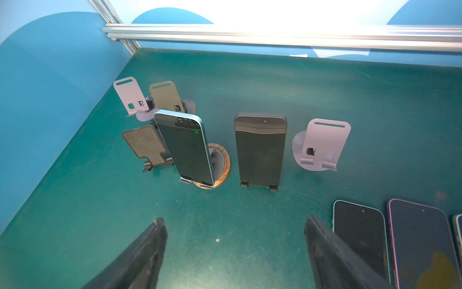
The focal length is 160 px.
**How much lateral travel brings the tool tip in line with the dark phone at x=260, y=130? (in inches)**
Estimate: 1.6 inches to the right.

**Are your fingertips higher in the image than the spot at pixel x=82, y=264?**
Yes.

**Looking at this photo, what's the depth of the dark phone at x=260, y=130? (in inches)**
I'd estimate 8.7 inches.

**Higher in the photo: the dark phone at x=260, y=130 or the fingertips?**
In the photo, the dark phone at x=260, y=130 appears higher than the fingertips.

